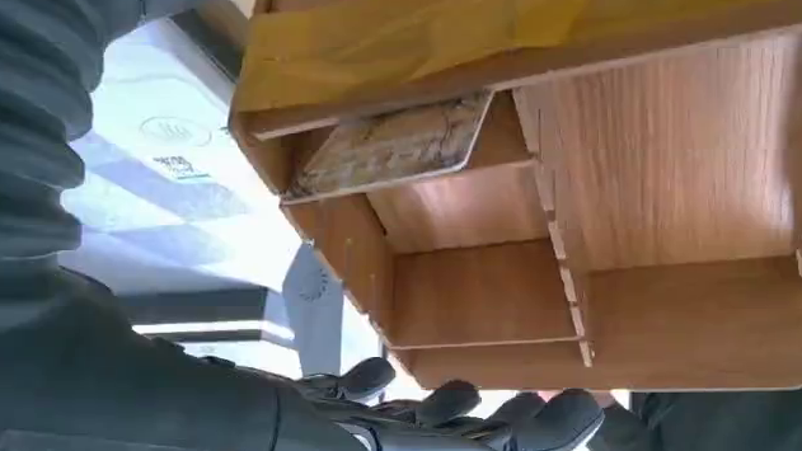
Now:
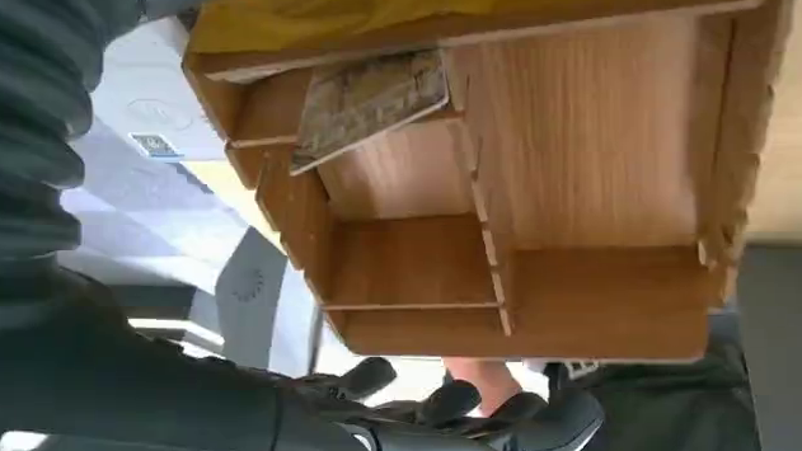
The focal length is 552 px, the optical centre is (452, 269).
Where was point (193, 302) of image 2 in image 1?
[267, 303]
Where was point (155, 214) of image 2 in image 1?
[221, 222]
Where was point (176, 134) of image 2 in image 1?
[196, 151]
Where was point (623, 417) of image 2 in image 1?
[720, 401]
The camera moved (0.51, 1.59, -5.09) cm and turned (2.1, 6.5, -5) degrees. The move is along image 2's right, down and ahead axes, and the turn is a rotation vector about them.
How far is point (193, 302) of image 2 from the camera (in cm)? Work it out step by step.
Same point in image 1: (267, 303)
Lens distortion: small
With the camera's turn undone = (267, 303) rotated by (-2.1, -6.5, 5) degrees = (190, 306)
Shift in y = 306 - 302 = 4 px, too small to triangulate
Depth by eye ≈ 325.4 cm
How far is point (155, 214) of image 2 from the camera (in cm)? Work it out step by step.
Same point in image 1: (221, 222)
Lens distortion: small
With the camera's turn undone = (221, 222) rotated by (-2.1, -6.5, 5) degrees = (149, 216)
Shift in x = 149 - 155 = -6 px, too small to triangulate
Depth by eye ≈ 235.1 cm
